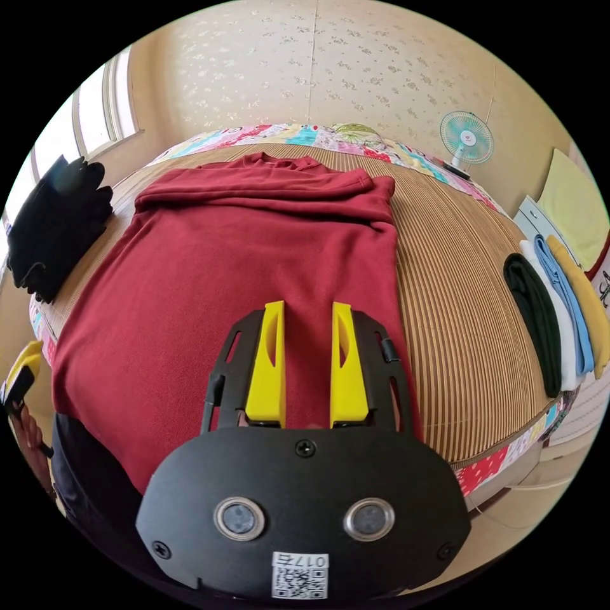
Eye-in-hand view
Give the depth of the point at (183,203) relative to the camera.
about 233 millimetres
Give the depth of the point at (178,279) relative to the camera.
about 165 millimetres
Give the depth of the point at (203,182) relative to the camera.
about 251 millimetres
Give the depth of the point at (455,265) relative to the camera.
about 250 millimetres
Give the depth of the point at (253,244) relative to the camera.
about 190 millimetres
